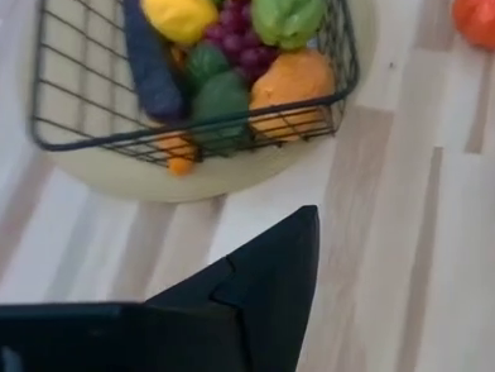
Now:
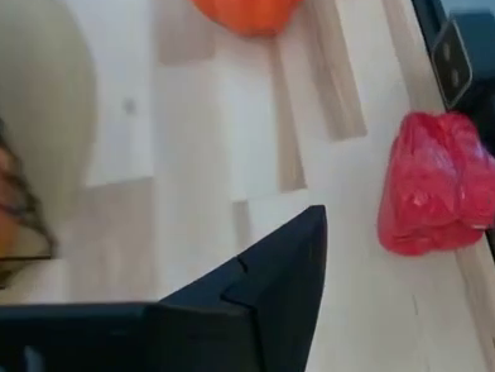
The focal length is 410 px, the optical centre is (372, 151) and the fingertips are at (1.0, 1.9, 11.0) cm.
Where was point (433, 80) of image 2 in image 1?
out of view
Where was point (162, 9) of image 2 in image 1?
[428, 11]
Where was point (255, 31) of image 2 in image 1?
[482, 45]
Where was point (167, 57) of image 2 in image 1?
[421, 43]
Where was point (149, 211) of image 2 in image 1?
[387, 132]
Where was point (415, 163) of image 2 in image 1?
out of view
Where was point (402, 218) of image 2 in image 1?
out of view
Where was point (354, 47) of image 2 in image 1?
out of view
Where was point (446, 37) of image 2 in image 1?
out of view
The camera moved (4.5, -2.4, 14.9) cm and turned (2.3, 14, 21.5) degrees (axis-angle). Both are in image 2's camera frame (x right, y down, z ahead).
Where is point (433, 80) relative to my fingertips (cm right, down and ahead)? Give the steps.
Match in image 1: out of view, so can't triangulate
Depth: about 27.8 cm
Right of the camera = (x - centre x) * depth / focal length = (433 - 372) * 27.8 / 410 = 4.1 cm
Down from the camera = (y - centre y) * depth / focal length = (80 - 151) * 27.8 / 410 = -4.8 cm
Offset = (right, down, depth) - fingertips = (4.1, -4.8, 27.8) - (1.0, 1.9, 11.0) = (3.1, -6.7, 16.8) cm
Would closing now pinch that exact spot? no
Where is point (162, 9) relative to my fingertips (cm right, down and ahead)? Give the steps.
Match in image 1: (428, 11)
Lens distortion: small
Corrected for the turn = (428, 11) rotated by (-2.3, -14, -21.5) degrees = (277, 35)
Disparity in x = 277 - 162 = 115 px
Pixels from centre = 277 - 372 = -95 px
Depth = (focal length * move right - pixels from centre * move ahead) / disparity = (410 * 4.5 - (-95) * 14.9) / 115 = (1845 - (-1415.5)) / 115 = 3260.5 / 115 = 28.4 cm
Right of the camera: about -14.8 cm
Down from the camera: about -9.9 cm
Offset = (right, down, depth) - fingertips = (-14.8, -9.9, 28.4) - (1.0, 1.9, 11.0) = (-15.8, -11.8, 17.4) cm
Would closing now pinch that exact spot? no
